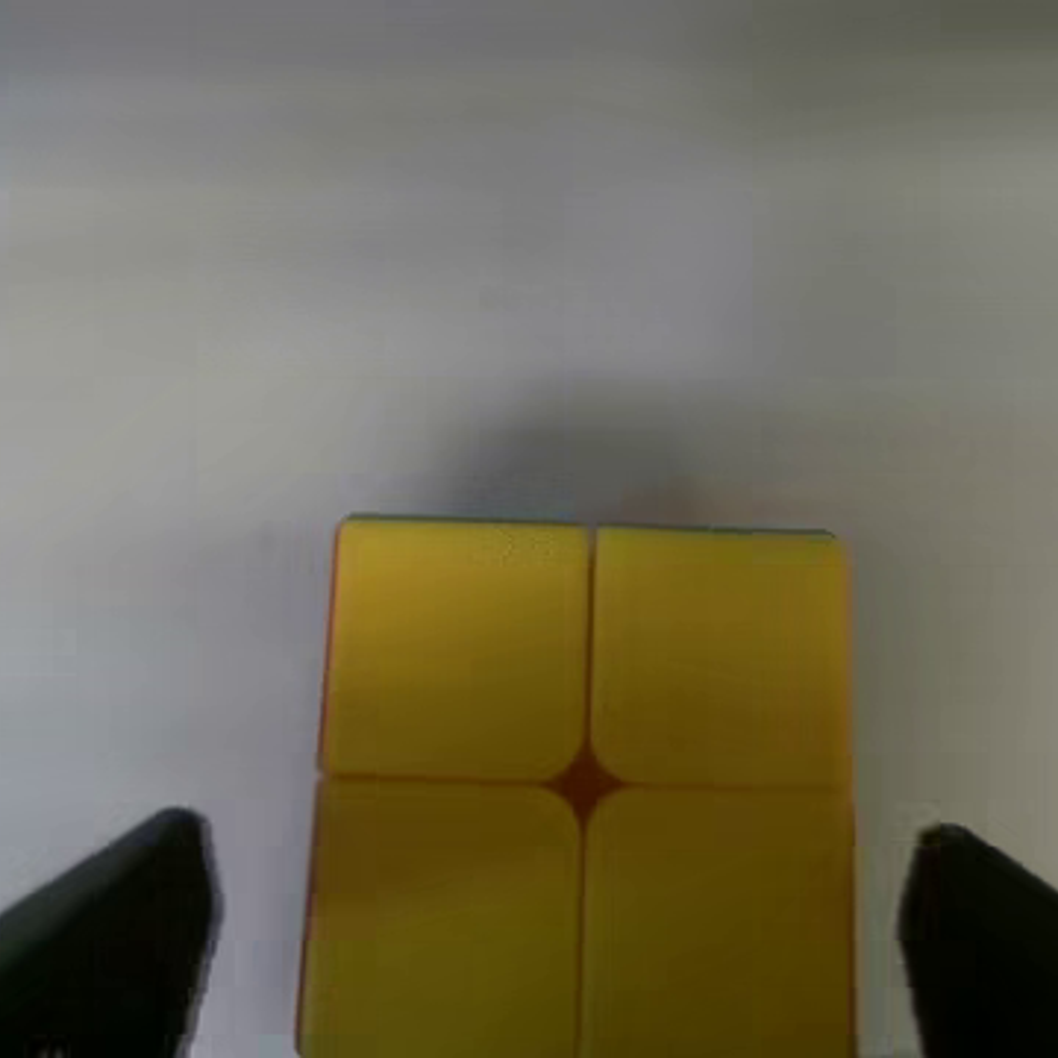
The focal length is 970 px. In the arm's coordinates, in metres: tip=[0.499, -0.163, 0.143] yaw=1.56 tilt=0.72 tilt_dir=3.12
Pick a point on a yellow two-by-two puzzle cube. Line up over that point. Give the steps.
Yellow two-by-two puzzle cube: at (580, 871)
Going straight down, the gripper lands at: (562, 833)
Error right in the picture ~ 0.001 m
Error up in the picture ~ -0.002 m
Picture right, in the arm's axes = (cos(yaw), sin(yaw)) = (cos(1.56), sin(1.56)) = (0.011, 1.000)
Picture up, in the arm's axes = (-sin(yaw), cos(yaw)) = (-1.000, 0.011)
Move = error right * picture right + error up * picture up = 0.001 * (0.011, 1.000) + (-0.002) * (-1.000, 0.011) = (0.002, 0.001) m
Target = tip + move = (0.499, -0.163) + (0.002, 0.001) = (0.501, -0.162) m
Length of the move = sqrt(0.002**2 + 0.001**2) = 0.002 m
Lined up before moving (within 0.02 m)? 0.002 < 0.02, so yes
